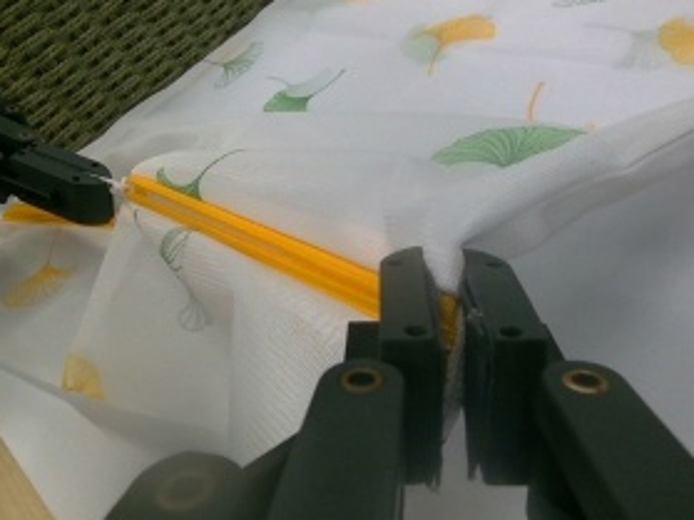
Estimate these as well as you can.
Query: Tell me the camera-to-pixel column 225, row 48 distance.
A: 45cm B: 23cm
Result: A
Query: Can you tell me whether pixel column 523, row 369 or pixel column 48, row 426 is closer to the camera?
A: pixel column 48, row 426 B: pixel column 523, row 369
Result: B
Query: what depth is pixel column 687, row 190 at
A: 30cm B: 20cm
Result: B
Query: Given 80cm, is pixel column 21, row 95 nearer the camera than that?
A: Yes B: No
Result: A
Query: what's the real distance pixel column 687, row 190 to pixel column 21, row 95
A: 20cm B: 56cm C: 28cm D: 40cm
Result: D
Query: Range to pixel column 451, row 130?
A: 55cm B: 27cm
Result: B
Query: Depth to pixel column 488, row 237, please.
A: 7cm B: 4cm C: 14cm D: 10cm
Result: C
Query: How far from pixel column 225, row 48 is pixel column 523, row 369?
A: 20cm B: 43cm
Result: B
